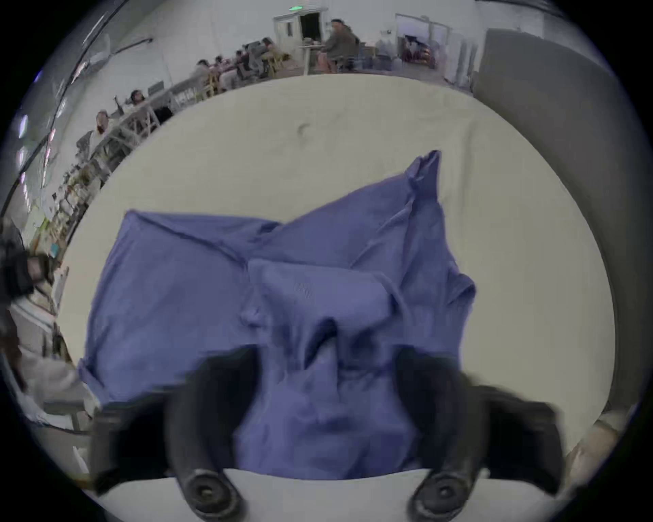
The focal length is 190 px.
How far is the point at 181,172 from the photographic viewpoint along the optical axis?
0.29 metres

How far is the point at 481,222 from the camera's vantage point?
0.20 m

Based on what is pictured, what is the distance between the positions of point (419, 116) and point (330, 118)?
187 mm

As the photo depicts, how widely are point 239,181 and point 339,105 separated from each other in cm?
28.2

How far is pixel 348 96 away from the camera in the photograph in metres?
0.36

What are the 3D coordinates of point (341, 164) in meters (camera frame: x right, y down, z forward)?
(0.021, -0.128, 0.235)

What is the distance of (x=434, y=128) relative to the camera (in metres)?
0.27

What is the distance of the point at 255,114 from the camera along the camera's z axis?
35.8cm

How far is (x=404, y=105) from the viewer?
323 millimetres

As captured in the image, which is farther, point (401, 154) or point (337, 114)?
point (337, 114)

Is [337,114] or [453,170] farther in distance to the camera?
[337,114]

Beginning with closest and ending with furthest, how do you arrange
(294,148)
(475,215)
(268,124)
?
(475,215) < (294,148) < (268,124)

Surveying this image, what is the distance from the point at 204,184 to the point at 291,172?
0.493ft

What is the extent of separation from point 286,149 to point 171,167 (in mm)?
302

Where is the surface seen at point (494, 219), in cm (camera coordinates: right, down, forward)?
(22.8, -5.7, 19.4)

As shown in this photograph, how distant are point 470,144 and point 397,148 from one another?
0.17 metres

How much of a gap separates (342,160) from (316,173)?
42 millimetres

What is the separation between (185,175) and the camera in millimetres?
283

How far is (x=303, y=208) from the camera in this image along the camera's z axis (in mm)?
209

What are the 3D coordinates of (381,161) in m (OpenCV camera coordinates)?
(0.074, -0.134, 0.232)

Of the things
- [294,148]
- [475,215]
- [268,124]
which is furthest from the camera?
[268,124]

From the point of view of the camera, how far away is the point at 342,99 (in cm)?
34.9

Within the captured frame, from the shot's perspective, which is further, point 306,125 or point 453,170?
point 306,125
